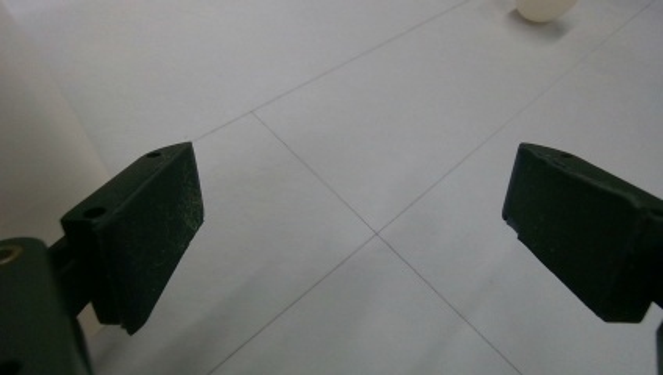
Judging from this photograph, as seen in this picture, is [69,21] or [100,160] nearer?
[100,160]

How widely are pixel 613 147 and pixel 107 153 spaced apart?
25.2cm

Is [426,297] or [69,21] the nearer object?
[426,297]

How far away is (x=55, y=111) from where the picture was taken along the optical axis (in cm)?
16.9

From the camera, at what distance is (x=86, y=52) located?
0.649ft

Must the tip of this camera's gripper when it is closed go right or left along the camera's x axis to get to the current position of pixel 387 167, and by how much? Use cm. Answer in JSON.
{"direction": "right", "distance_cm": 2.1}

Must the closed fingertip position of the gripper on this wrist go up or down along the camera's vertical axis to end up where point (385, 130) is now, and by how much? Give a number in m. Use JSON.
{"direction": "up", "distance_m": 0.025}

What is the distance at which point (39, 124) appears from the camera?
0.536ft

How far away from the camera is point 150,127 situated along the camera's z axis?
167 mm

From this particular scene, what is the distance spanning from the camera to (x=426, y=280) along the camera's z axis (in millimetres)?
131

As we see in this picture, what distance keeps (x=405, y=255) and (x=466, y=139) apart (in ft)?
0.245

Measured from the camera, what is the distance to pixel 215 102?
0.588 feet

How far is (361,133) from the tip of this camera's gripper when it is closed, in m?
0.069

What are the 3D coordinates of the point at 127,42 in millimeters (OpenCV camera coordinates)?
(-125, -89, 205)

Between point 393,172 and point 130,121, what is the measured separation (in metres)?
0.132

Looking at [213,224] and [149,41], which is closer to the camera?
[213,224]

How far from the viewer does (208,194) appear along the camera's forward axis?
14.6 centimetres

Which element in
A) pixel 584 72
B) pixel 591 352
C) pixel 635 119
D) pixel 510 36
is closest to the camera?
pixel 591 352

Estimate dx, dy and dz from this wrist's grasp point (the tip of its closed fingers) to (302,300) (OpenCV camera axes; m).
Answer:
(-0.015, 0.046, 0.016)

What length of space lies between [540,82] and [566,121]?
3.3cm

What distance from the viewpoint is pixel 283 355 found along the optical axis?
0.113 meters

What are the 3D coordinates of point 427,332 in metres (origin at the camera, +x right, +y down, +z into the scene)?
(0.034, 0.051, 0.120)

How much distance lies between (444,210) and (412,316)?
50 mm

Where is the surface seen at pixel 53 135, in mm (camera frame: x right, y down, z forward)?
(-132, -25, 160)

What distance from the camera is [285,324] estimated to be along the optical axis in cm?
11.9

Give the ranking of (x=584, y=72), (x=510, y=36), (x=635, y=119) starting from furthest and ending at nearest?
(x=510, y=36) → (x=584, y=72) → (x=635, y=119)
